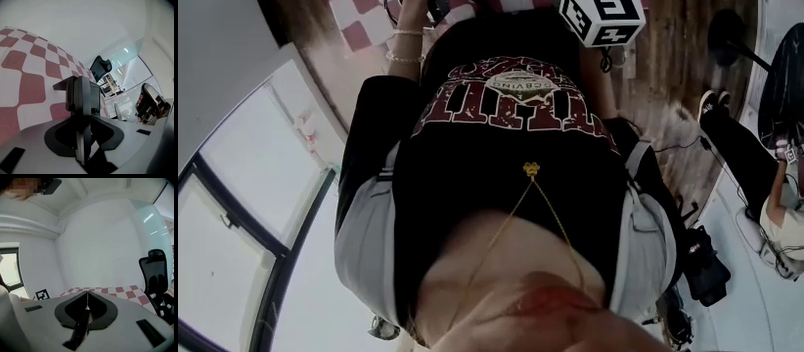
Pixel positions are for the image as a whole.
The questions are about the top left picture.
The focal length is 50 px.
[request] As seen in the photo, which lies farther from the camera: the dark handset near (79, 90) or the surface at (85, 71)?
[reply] The surface at (85, 71) is further away.
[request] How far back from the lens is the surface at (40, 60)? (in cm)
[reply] Somewhere near 14.5 cm.
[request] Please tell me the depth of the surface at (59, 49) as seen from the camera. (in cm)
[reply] Approximately 27.8 cm.
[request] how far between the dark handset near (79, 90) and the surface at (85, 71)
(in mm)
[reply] They're about 406 mm apart.
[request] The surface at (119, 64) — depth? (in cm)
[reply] Approximately 159.4 cm.
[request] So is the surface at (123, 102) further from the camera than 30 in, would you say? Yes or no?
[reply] yes
